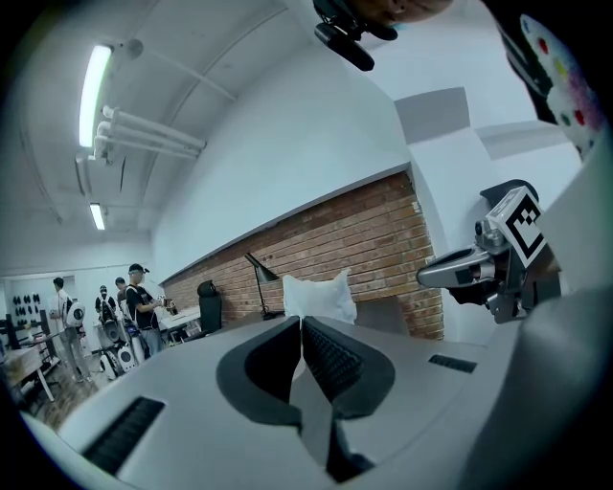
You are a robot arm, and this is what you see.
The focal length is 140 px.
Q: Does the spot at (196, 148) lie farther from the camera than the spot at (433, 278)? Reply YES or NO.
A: YES
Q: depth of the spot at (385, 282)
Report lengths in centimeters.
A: 78.4 cm
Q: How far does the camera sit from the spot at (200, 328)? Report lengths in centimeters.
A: 149.1 cm
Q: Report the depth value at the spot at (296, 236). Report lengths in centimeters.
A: 104.7 cm
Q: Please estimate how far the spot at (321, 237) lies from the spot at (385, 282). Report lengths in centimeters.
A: 49.6 cm
